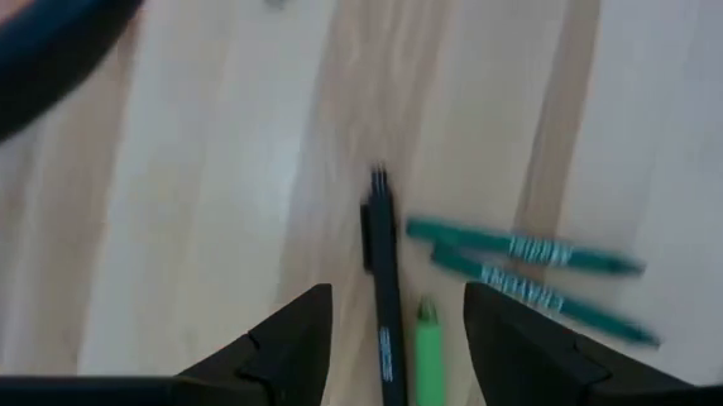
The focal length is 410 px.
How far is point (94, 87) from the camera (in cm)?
18.6
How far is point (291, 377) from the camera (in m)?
0.068
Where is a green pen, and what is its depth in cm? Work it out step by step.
Pixel: (539, 251)
Edge pixels: (406, 227), (644, 269)
Size in the image = √((644 - 406)² + (269 - 227)²) = 242 px
Physical size ≈ 9.0 cm
Distance from the camera = focal length × physical size / size in the image = 410 × 9.0 / 242 = 15.2 cm
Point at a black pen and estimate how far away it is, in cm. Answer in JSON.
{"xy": [378, 223], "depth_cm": 16.2}
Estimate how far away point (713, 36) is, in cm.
14.7
